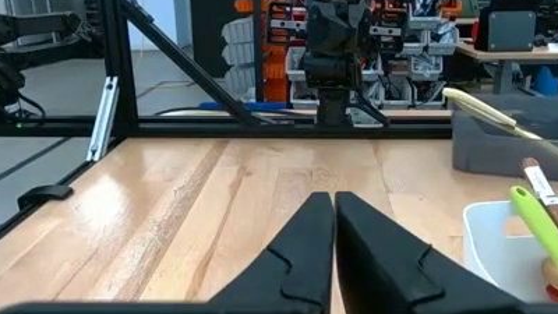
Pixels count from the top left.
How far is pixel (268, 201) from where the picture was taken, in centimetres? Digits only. 54.9
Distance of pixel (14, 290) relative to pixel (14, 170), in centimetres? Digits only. 268.6
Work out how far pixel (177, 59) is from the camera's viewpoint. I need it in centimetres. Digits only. 74.4
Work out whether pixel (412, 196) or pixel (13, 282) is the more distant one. pixel (412, 196)
